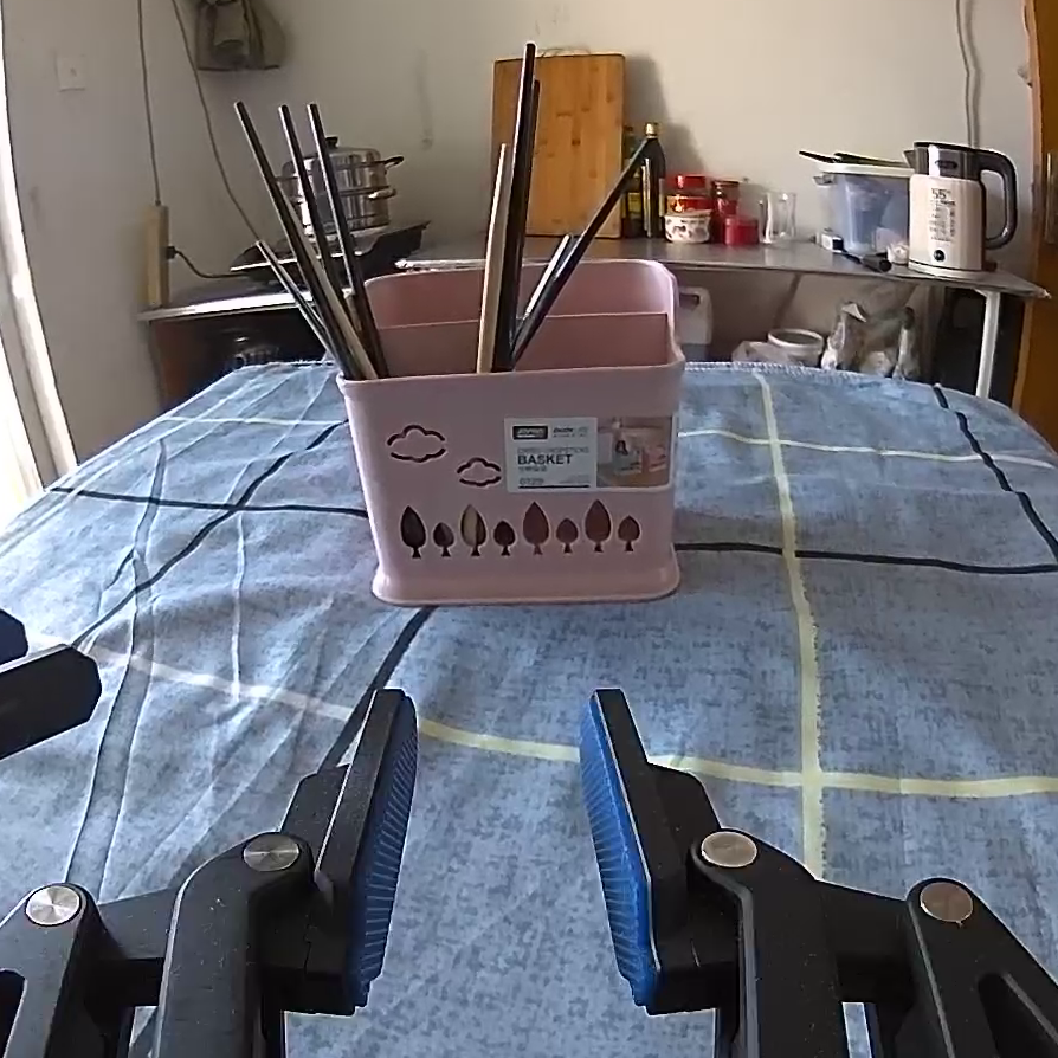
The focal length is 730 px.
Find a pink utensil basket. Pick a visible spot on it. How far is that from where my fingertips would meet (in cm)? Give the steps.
Where the fingertips would meet: pixel (498, 731), depth ≈ 12.9 cm
Pink utensil basket: pixel (533, 481), depth ≈ 31.2 cm
Forward = object depth - fingertip depth = 31.2 - 12.9 = 18.3 cm
Right of the fingertips ≈ 1.6 cm
Down from the fingertips ≈ -5.8 cm
Total distance = sqrt(forward^2 + right^2 + down^2) = sqrt(18.3^2 + 1.6^2 + (-5.8)^2) = 19.3 cm
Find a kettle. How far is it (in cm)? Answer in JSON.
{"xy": [954, 236], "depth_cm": 98.2}
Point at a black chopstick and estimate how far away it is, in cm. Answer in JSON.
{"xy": [572, 251], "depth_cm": 26.8}
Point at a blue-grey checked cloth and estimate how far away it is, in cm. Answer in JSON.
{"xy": [908, 657], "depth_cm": 26.4}
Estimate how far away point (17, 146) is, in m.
1.049
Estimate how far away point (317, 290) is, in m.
0.294
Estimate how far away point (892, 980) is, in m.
0.060
